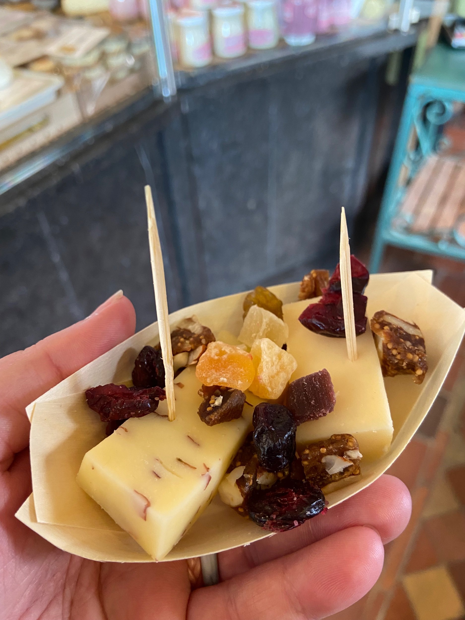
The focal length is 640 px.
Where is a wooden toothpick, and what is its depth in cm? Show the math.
Pixel: (161, 302)
Edge pixels: (148, 185), (172, 419)
Size in pixels = sqrt((172 - 148)^2 + (419 - 185)^2) = 235 px
Actual size: about 5.4 cm
Distance = focal length * actual size / size in pixels = 640 * 5.4 / 235 = 14.7 cm
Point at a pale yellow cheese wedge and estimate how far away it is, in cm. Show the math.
Pixel: (160, 469)
Edge pixels: (116, 521), (238, 418)
Size in pixels = sqrt((238 - 116)^2 + (521 - 418)^2) = 160 px
Actual size: about 3.7 cm
Distance = focal length * actual size / size in pixels = 640 * 3.7 / 160 = 14.8 cm
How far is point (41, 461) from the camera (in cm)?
14.7
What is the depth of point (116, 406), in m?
0.151
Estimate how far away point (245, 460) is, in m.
0.154
